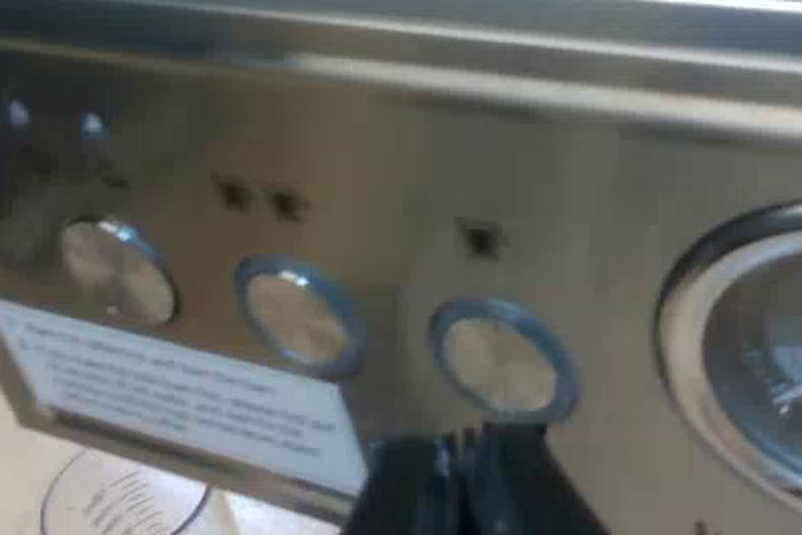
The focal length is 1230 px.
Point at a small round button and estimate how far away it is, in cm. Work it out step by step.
Position in the image: (300, 313)
Edges: (235, 277), (359, 346)
Size in pixels = sqrt((359 - 235)^2 + (346 - 277)^2) = 142 px
Physical size ≈ 1.9 cm
Depth = focal length * physical size / size in pixels = 1230 * 1.9 / 142 = 16.5 cm
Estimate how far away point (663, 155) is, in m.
0.119
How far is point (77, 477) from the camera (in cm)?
37.3
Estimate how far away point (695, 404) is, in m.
0.139
